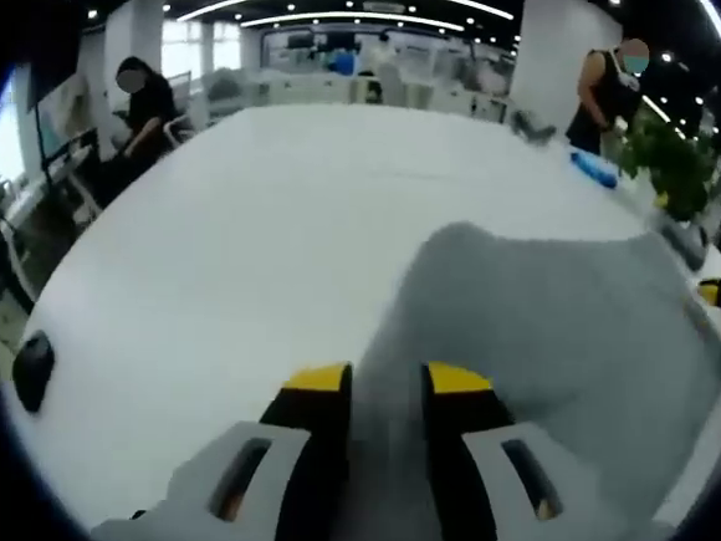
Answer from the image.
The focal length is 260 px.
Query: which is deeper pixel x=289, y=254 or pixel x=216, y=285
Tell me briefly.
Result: Pixel x=289, y=254 is further.
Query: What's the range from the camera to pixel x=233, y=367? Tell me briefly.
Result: The depth is 17.0 centimeters.
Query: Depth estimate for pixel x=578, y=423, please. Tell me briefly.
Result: That's 11.8 centimeters.
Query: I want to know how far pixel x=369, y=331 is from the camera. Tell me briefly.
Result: Close to 20.1 centimeters.
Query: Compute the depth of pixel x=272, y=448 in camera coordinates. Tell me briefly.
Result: Looks like 5.8 centimeters.
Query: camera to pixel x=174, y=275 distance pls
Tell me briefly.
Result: Roughly 23.2 centimeters.
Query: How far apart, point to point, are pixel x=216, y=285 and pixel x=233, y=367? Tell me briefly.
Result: 9.1 centimeters
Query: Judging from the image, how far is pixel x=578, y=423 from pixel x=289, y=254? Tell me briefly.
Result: They're about 30.2 centimeters apart.
